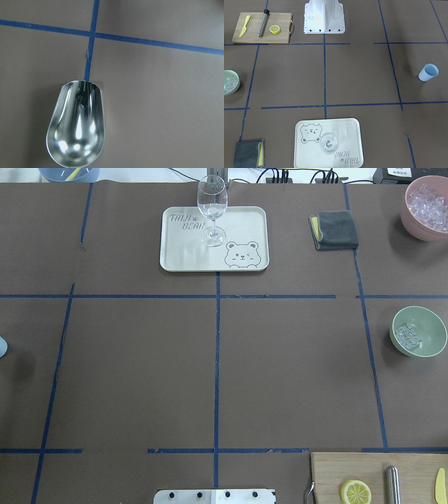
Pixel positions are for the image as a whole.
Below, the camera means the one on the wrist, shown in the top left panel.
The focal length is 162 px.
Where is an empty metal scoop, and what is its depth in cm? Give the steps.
Position in the image: (76, 126)
Edge pixels: (49, 124), (104, 124)
Size in pixels = 104 - 49 = 55 px
Actual size ≈ 9.5 cm
Distance from the camera = focal length * actual size / size in pixels = 162 * 9.5 / 55 = 28.0 cm
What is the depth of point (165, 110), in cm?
32.0
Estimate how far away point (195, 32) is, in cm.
31.8
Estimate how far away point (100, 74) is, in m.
0.313
